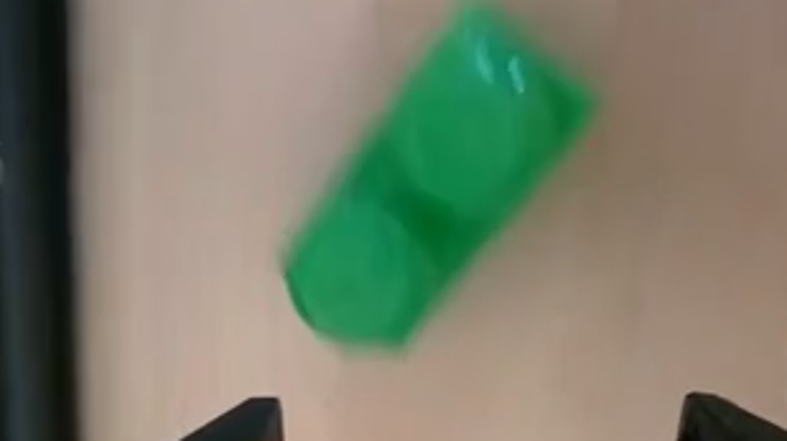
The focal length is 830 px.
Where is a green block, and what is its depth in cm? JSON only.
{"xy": [477, 131], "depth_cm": 13.1}
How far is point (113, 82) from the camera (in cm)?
18.0
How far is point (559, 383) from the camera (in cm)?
18.2
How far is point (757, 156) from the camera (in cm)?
15.8
